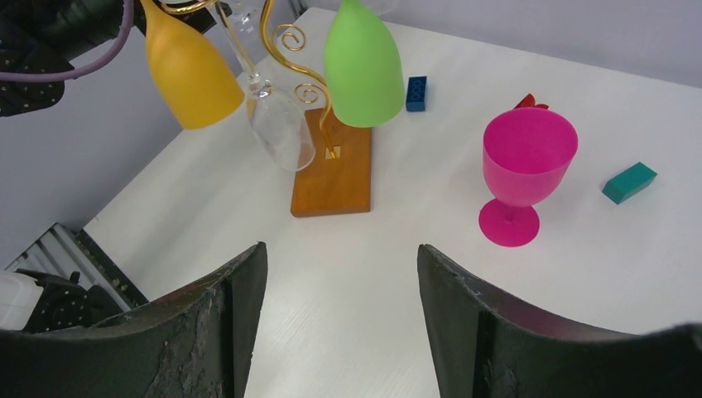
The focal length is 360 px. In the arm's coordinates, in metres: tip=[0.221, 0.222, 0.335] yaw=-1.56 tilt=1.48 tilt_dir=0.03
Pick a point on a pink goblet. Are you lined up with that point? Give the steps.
Pink goblet: at (530, 138)
Where the gripper would land if lowered straight down: (411, 376)
Offset right in the picture ≈ 0.157 m
Offset up in the picture ≈ 0.199 m
Picture right, in the arm's axes = (cos(yaw), sin(yaw)) = (cos(-1.56), sin(-1.56)) = (0.011, -1.000)
Picture up, in the arm's axes = (-sin(yaw), cos(yaw)) = (1.000, 0.011)
Move = offset right · picture right + offset up · picture up = 0.157 · (0.011, -1.000) + 0.199 · (1.000, 0.011) = (0.201, -0.155) m
Goal = tip + move = (0.221, 0.222) + (0.201, -0.155) = (0.422, 0.067) m
Distance to move = √(0.201² + (-0.155)²) = 0.254 m
Lined up (within 0.02 m)? 0.254 ≥ 0.02, so no
